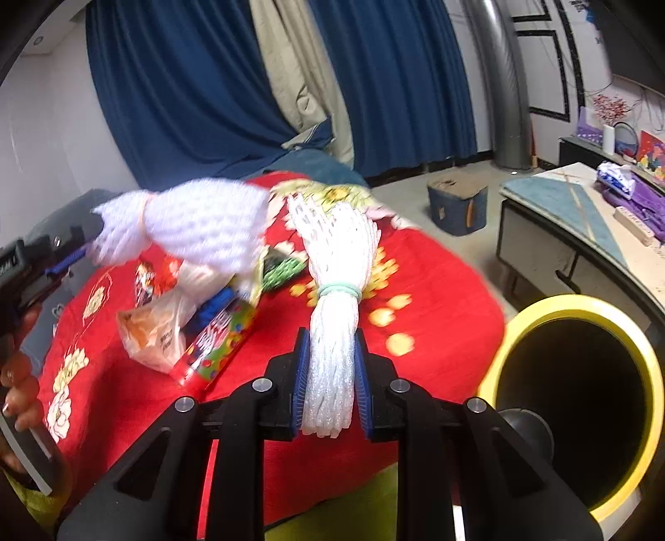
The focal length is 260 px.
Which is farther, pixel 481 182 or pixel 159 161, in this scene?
pixel 159 161

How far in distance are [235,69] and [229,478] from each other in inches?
71.41

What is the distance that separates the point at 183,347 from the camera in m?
0.18

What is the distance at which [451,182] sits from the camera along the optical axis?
3.746 feet

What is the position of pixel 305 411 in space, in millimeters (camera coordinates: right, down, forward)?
(-10, 56, 93)

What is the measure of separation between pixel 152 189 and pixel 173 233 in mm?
1636

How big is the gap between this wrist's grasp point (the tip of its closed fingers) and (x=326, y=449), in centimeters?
7.1

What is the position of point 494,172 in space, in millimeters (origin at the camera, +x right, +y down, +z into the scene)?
(1351, -828, 1666)

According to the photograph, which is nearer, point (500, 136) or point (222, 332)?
point (222, 332)

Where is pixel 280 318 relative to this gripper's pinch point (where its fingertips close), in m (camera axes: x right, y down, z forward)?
(-0.045, 0.003, 0.090)

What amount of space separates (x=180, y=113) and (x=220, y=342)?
1.73 metres

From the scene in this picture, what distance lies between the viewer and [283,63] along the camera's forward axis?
1145mm

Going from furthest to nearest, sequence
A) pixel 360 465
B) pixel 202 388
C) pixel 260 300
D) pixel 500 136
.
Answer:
pixel 500 136 → pixel 260 300 → pixel 202 388 → pixel 360 465

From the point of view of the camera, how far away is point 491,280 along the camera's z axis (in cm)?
89.5

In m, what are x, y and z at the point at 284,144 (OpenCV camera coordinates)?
(-0.293, -0.821, 1.463)

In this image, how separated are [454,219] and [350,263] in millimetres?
1200

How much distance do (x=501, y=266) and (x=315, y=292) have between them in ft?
3.38

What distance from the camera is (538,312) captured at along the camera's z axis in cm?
21.4

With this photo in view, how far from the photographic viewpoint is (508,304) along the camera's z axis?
0.78 m

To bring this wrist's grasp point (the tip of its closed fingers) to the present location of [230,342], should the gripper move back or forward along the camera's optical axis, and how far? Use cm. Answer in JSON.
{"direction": "forward", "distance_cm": 5.6}

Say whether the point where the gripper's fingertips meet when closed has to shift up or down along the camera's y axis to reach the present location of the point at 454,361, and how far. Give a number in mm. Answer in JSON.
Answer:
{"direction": "down", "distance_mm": 25}

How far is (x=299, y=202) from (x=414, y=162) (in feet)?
6.45

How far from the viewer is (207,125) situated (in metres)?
1.32

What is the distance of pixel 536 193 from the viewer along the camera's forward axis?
544 millimetres

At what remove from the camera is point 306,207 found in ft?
0.50

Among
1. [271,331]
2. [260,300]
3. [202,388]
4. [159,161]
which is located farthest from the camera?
[159,161]

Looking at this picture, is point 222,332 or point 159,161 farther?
point 159,161
